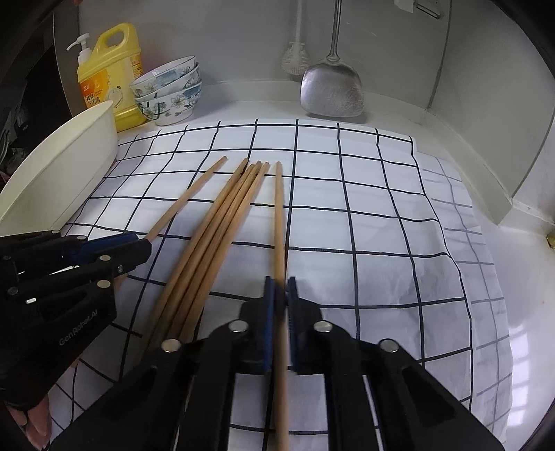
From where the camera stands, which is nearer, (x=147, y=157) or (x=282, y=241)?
(x=282, y=241)

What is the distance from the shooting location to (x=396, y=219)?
16.1 cm

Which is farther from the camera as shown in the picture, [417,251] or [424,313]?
[417,251]

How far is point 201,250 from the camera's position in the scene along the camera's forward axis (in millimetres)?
140

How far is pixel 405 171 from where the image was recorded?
0.195 meters

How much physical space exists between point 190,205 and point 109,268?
0.094 metres

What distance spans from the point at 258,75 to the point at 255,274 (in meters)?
0.348

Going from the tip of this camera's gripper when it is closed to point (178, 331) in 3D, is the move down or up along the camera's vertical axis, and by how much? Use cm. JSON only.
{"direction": "down", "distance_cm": 1.9}

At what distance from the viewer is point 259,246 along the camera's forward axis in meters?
0.146

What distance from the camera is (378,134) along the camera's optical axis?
20.8 cm

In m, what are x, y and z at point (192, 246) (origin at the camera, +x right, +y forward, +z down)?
(-0.060, 0.141, 0.007)

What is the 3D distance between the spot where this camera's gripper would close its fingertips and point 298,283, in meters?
0.014

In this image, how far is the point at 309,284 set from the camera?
0.425ft

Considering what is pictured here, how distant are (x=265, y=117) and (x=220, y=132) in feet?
0.311

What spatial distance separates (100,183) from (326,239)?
10.71 inches

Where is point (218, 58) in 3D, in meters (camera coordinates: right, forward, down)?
(-0.107, 0.268, -0.314)

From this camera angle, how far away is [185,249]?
0.140m

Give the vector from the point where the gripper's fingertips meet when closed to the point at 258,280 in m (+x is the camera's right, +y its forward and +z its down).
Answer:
(-0.013, 0.002, -0.009)

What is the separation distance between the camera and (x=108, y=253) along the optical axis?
0.097 m

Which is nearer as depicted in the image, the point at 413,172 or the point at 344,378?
the point at 344,378

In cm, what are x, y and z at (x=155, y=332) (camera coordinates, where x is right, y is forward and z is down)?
(-7.4, 10.3, 5.7)

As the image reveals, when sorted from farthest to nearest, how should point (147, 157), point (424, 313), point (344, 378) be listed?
point (147, 157) → point (424, 313) → point (344, 378)

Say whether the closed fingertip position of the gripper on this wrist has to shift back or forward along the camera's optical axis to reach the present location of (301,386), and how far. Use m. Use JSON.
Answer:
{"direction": "back", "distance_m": 0.036}

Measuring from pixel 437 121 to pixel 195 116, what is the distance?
1.440ft

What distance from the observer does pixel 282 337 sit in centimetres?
10.6

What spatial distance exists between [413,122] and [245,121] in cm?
33.8

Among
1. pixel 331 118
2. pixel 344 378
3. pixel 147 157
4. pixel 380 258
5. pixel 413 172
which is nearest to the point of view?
pixel 344 378
